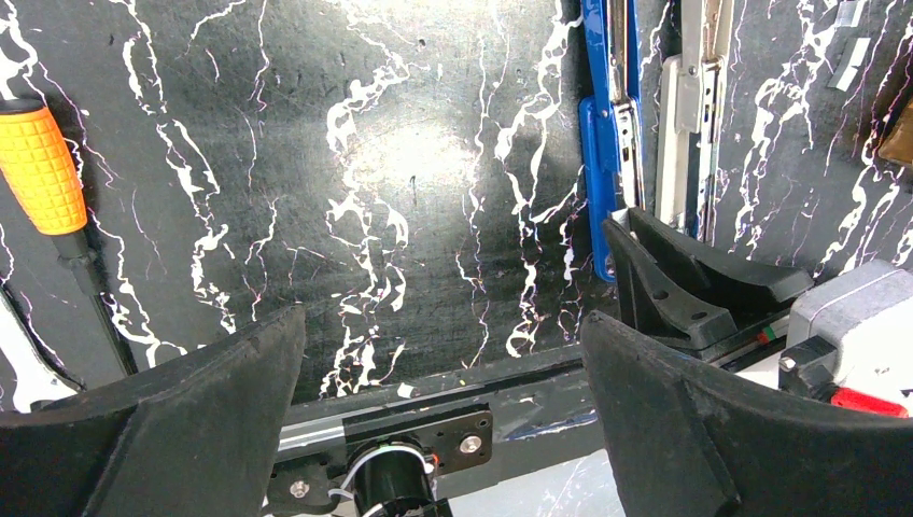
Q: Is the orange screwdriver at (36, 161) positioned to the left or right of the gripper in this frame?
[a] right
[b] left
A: b
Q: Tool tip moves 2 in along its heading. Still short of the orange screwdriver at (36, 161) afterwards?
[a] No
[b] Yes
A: b
